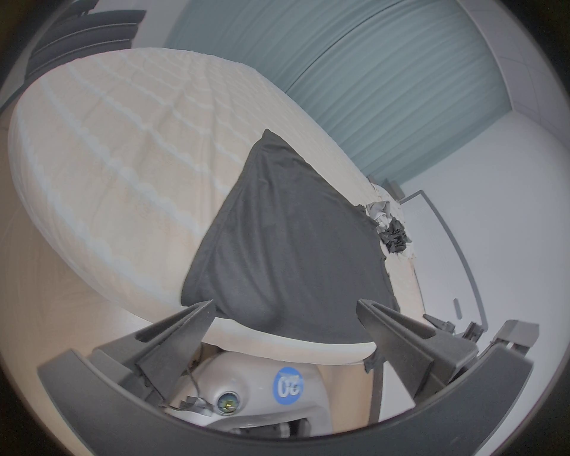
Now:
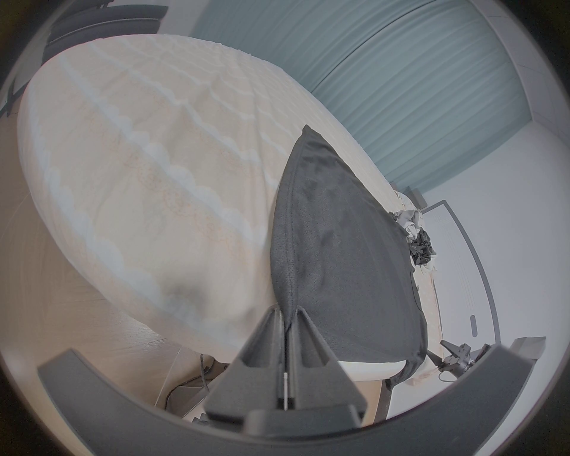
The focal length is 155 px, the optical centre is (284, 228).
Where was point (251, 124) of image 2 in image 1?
[207, 137]
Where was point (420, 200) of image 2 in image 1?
[397, 191]
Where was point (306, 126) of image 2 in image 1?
[267, 130]
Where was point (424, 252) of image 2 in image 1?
[398, 240]
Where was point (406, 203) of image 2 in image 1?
[383, 195]
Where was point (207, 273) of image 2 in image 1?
[165, 257]
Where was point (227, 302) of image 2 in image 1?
[179, 277]
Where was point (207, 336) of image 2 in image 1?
[166, 303]
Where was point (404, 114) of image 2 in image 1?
[378, 108]
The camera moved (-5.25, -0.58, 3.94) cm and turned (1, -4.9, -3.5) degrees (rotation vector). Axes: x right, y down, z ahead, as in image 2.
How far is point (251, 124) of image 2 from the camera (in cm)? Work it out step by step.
Match in image 1: (207, 137)
Lens distortion: too large to triangulate
Estimated depth ≈ 19.6 cm
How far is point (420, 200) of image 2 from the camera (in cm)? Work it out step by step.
Match in image 1: (397, 191)
Lens distortion: too large to triangulate
Estimated depth ≈ 145.1 cm
